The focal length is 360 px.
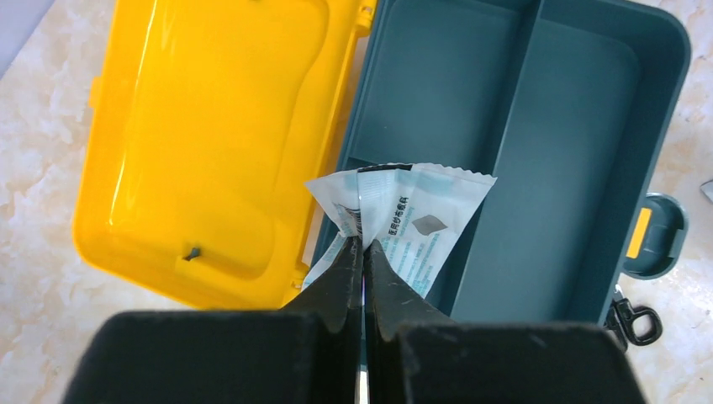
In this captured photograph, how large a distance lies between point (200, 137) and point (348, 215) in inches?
5.94

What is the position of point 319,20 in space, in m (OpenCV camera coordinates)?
(-0.026, -0.109, 0.218)

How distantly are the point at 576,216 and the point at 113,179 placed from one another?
295 millimetres

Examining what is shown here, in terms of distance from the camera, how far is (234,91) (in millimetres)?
227

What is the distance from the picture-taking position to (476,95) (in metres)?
0.202

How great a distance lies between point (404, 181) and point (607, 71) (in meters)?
0.160

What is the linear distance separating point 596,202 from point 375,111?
13.7 centimetres

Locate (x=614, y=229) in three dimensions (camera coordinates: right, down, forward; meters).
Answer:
(0.135, 0.015, 0.193)

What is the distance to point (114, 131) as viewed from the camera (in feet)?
0.795

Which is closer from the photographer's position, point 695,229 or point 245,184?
point 245,184

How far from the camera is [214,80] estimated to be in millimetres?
229

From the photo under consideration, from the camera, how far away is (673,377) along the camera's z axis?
324 millimetres

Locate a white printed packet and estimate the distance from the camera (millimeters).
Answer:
(420, 215), 132 millimeters

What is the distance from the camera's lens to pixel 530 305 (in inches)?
8.36

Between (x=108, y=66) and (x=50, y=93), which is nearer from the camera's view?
(x=108, y=66)

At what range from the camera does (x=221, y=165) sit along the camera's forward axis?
23.2cm

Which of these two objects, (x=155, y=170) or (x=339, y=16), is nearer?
(x=339, y=16)

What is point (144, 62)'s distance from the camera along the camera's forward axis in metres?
0.239
